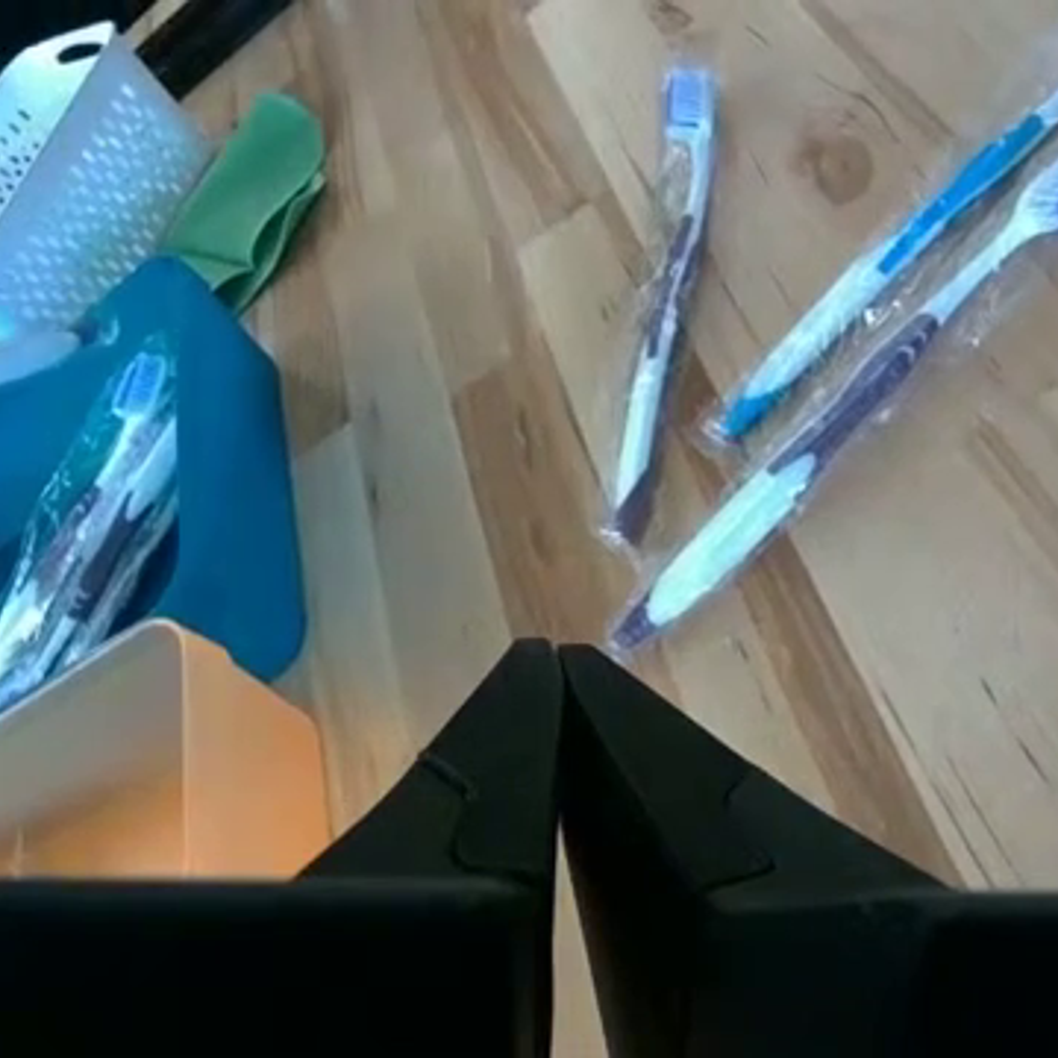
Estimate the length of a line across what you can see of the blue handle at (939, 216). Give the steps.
Physical size ≈ 6.1 cm
Opposite edges: (882, 274), (1040, 116)
Size in pixels = √((1040 − 882)² + (274 − 116)²) = 223 px
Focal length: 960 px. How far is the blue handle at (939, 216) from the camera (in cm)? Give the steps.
Distance = focal length × physical size / size in pixels = 960 × 6.1 / 223 = 26.3 cm
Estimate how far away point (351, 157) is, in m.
0.481
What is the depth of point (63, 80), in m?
0.576
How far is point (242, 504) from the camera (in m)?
0.344
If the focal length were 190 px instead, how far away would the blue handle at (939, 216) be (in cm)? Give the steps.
Distance = focal length × physical size / size in pixels = 190 × 6.1 / 223 = 5.2 cm
